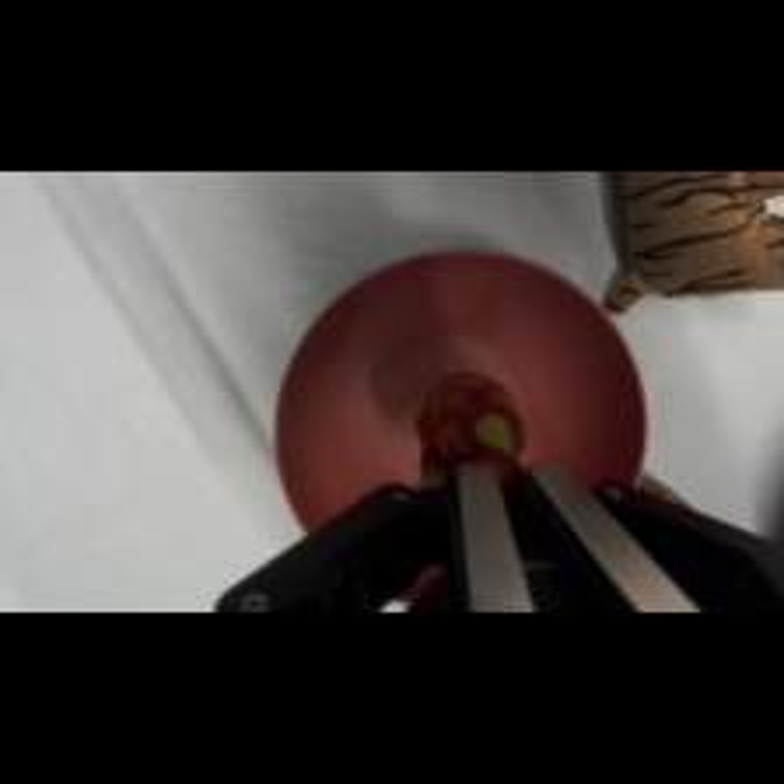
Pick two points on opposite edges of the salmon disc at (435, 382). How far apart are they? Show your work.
Actual size ≈ 16.3 cm
Edges: (279, 405), (629, 354)
Size in pixels = sqrt((629 - 279)^2 + (405 - 354)^2) = 354 px
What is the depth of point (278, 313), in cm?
24.7
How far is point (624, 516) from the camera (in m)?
0.101
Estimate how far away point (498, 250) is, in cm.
24.1
